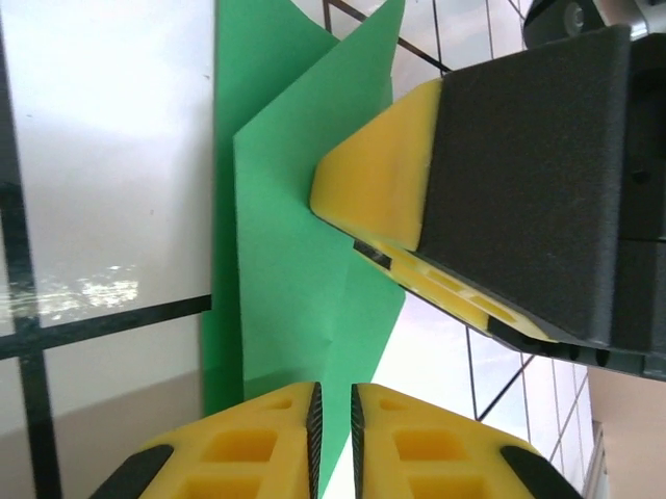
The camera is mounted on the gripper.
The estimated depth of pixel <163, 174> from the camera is 9.5 cm.
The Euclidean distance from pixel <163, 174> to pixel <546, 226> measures 8.1 cm.
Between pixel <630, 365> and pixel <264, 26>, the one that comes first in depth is pixel <630, 365>.
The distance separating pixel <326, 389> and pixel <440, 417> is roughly 6.2 cm.
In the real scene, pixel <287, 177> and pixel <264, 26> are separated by 5.2 cm, point to point.
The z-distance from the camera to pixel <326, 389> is 13.0 cm.
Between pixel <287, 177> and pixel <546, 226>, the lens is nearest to pixel <546, 226>.
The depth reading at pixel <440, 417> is 7.3 cm.
